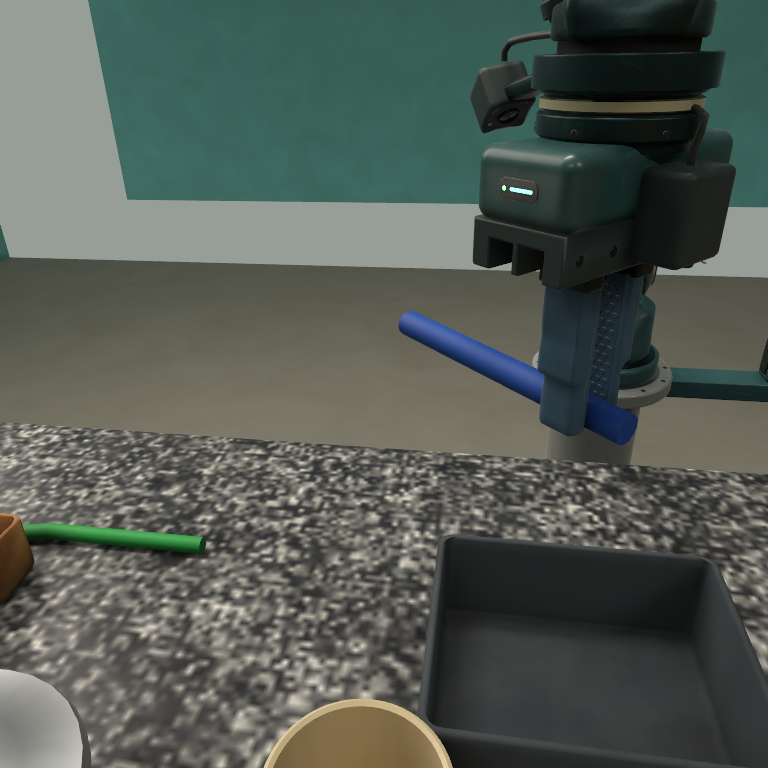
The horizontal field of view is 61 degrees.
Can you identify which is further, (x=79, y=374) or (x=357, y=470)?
(x=79, y=374)

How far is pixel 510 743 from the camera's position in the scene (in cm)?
31.1

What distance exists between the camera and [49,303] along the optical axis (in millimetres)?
3867

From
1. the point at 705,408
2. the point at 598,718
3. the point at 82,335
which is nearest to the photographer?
the point at 598,718

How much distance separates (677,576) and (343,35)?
20.212 ft

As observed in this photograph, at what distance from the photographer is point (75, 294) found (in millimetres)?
4006

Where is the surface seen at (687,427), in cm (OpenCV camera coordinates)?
(115.6, 16.6, 246.4)

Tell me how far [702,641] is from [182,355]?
2994 millimetres

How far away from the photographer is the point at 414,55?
5659 millimetres

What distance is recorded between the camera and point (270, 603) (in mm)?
493

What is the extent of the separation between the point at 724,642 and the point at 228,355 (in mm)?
2932

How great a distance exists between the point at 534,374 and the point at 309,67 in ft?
20.471

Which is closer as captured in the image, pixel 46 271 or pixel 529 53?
pixel 46 271

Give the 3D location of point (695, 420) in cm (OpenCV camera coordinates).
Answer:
(120.8, 14.2, 250.9)

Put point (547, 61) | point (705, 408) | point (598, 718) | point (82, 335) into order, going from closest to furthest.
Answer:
point (547, 61) → point (598, 718) → point (705, 408) → point (82, 335)

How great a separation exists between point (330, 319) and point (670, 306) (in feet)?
6.227

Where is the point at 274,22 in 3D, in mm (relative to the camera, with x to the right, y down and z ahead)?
(-967, -3192, 5712)

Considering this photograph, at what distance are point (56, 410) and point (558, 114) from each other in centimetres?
283.0

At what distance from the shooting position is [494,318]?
3.507 metres

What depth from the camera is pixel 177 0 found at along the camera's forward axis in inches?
226.45

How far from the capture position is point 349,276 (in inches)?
166.17

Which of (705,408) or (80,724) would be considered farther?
(705,408)

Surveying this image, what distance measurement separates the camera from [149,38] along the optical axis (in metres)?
5.932
